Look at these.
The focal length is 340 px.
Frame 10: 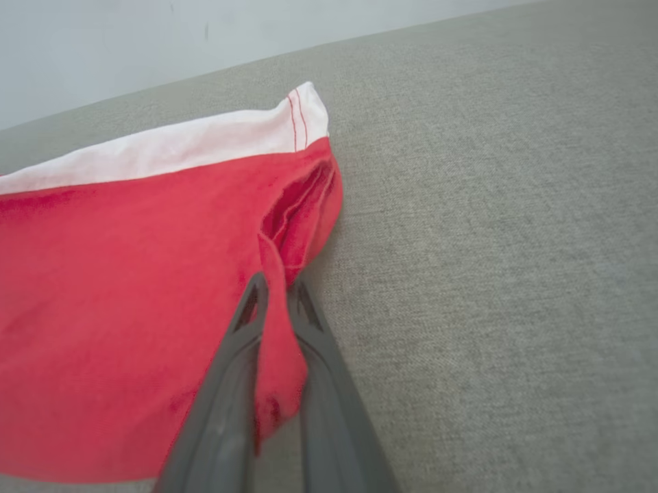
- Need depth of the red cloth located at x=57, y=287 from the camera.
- approximately 14 cm
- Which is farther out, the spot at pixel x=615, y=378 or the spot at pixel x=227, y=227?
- the spot at pixel x=227, y=227
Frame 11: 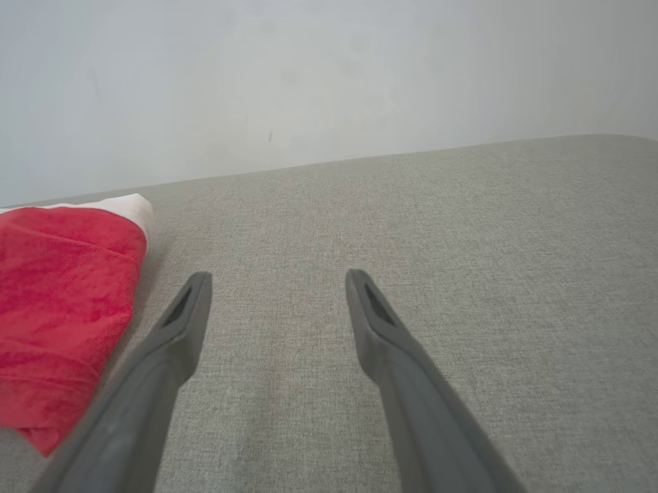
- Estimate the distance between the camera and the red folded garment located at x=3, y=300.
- approximately 18 cm
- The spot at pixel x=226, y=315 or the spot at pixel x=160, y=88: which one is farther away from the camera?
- the spot at pixel x=160, y=88
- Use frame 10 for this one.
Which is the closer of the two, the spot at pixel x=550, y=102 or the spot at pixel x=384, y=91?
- the spot at pixel x=550, y=102
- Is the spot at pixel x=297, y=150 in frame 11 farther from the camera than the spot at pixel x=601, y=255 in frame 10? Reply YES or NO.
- YES
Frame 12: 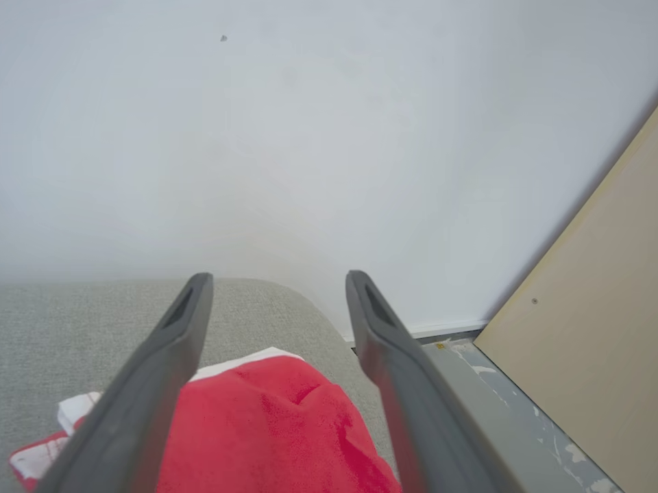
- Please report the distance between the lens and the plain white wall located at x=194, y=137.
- approximately 37 cm
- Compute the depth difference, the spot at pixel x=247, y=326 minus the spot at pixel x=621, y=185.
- approximately -46 cm
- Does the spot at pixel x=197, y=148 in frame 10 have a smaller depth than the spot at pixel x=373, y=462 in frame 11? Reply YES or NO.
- NO
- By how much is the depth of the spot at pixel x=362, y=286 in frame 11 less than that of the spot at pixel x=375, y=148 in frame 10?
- 8 cm
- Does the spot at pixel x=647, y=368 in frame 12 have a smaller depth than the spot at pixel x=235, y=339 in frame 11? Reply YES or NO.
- NO
